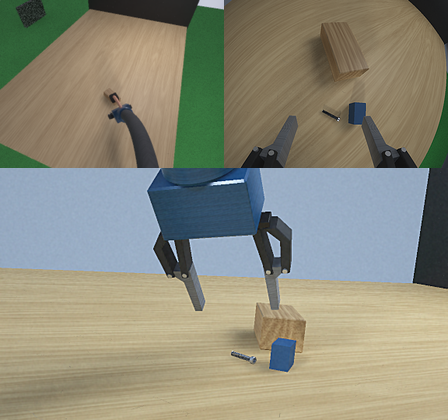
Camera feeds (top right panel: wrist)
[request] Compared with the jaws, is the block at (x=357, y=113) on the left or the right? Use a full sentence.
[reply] The block at (x=357, y=113) is positioned to the gripper's right.
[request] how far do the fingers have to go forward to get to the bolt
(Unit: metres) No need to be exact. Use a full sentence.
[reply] Along the gripper's pointing direction, the bolt lies ahead of the fingertips by 0.05 m.
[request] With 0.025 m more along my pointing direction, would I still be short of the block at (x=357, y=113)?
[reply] yes
